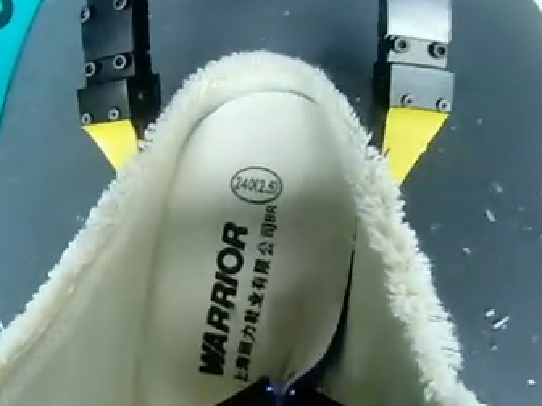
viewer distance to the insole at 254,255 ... 105 millimetres
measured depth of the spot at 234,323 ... 101 millimetres
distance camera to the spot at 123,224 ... 82 millimetres
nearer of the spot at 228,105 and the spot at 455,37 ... the spot at 228,105
